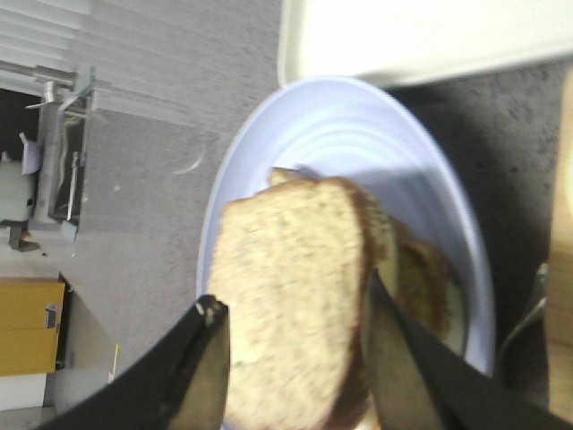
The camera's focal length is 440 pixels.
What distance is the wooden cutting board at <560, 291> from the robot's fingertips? approx. 8.4 cm
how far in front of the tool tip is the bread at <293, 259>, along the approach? approx. 5.9 cm
